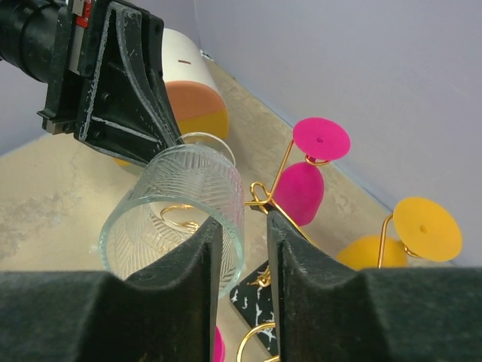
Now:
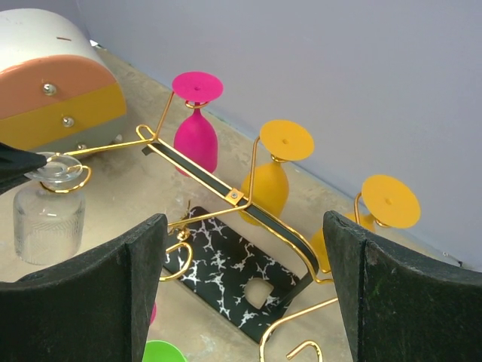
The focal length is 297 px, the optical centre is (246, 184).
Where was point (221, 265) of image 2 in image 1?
hidden
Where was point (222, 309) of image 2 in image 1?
out of view
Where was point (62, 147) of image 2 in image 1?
hidden
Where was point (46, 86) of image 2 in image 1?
hidden
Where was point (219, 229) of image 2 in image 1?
hidden
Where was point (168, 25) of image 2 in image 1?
[284, 48]
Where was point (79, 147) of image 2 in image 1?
hidden
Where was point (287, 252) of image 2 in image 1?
hidden
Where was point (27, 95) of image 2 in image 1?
hidden
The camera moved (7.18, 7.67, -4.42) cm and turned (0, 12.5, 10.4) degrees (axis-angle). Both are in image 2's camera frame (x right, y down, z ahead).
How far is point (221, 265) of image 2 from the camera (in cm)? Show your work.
In image 1: hidden, so can't triangulate
Depth: about 56.0 cm
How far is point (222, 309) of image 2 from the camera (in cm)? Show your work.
In image 1: out of view, so can't triangulate
Depth: about 51.9 cm
